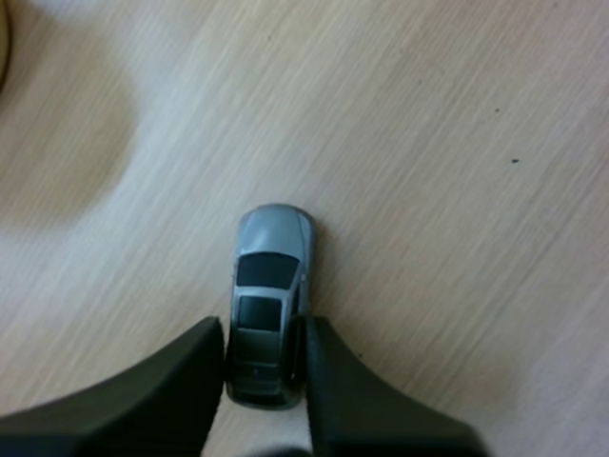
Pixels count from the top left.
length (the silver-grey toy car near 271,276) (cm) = 6
